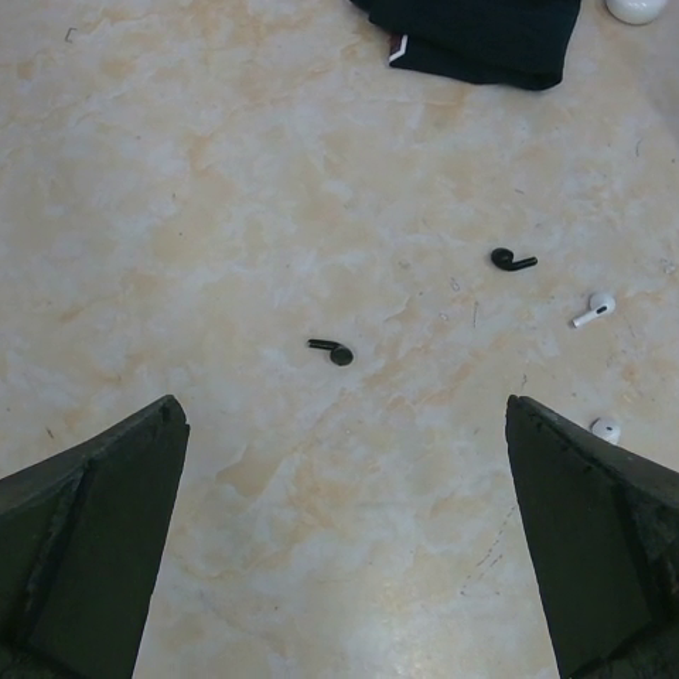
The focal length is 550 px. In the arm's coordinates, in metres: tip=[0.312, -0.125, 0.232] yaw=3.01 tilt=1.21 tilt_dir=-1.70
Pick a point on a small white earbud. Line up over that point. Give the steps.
Small white earbud: pixel (601, 303)
Going straight down, the gripper lands at: (358, 484)
Gap right in the image ≈ 0.167 m
Gap up in the image ≈ 0.117 m
Image right, in the arm's axes = (cos(yaw), sin(yaw)) = (cos(3.01), sin(3.01)) = (-0.991, 0.131)
Image up, in the arm's axes = (-sin(yaw), cos(yaw)) = (-0.131, -0.991)
Move = gap right × image right + gap up × image up = 0.167 × (-0.991, 0.131) + 0.117 × (-0.131, -0.991) = (-0.181, -0.094) m
Target = tip + move = (0.312, -0.125) + (-0.181, -0.094) = (0.131, -0.219) m
Length of the move = √((-0.181)² + (-0.094)²) = 0.204 m
Lined up before the move (within 0.02 m)? 0.204 ≥ 0.02, so no
